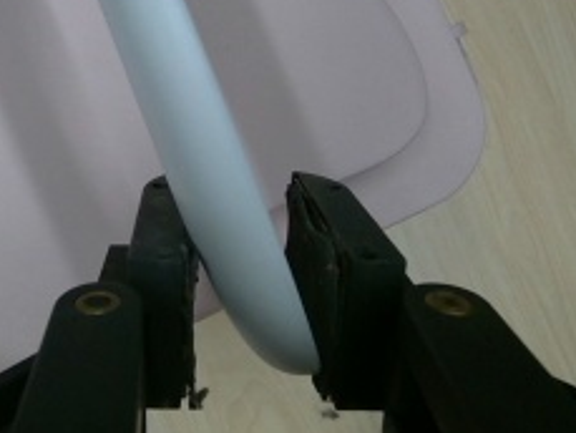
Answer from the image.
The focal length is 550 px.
What's the distance to the lid at (x=13, y=134) from the camera position? No need to be exact. Say it as you would aloud.
Answer: one hundred thirteen millimetres
Is the spot at pixel (x=501, y=293) farther from the camera than the handle at (x=189, y=119)? (yes/no)
Answer: yes
The spot at pixel (x=398, y=288) is how far from the camera? No need to be exact. Say it as you would aloud.
Answer: seventy-eight millimetres
